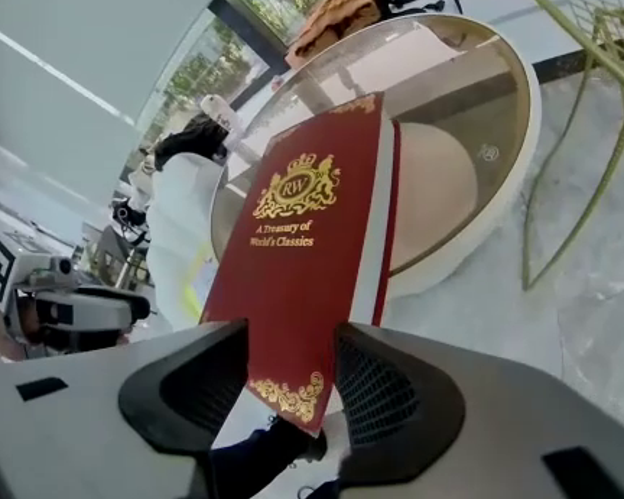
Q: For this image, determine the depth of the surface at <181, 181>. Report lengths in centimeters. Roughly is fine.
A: About 65 cm
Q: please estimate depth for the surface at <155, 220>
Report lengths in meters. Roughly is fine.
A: About 0.91 m
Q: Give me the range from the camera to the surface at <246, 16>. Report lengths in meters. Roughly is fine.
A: About 0.49 m
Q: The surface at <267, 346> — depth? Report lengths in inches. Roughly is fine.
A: About 6 in
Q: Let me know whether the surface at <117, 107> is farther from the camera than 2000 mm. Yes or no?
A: No
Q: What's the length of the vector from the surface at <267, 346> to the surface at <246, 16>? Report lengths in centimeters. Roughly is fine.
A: About 97 cm
